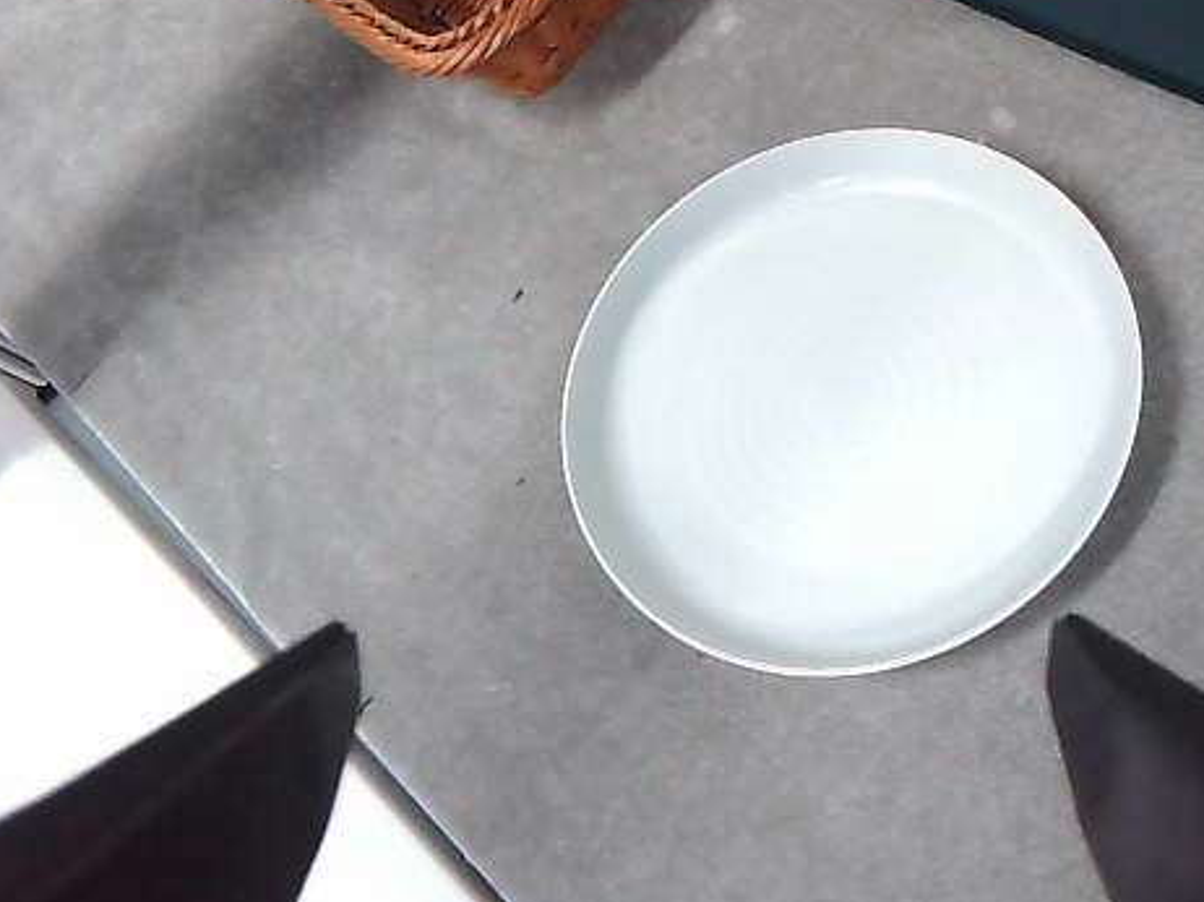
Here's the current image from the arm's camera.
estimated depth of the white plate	38.1cm
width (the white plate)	18.4cm
